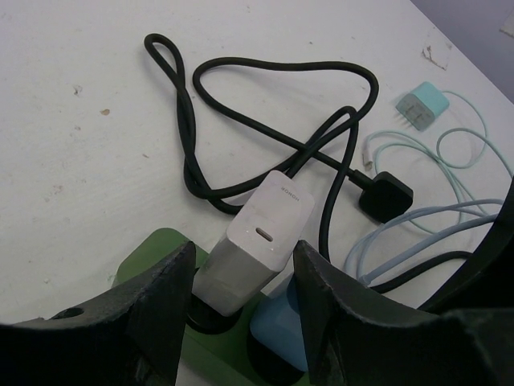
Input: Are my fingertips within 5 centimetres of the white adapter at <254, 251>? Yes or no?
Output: Yes
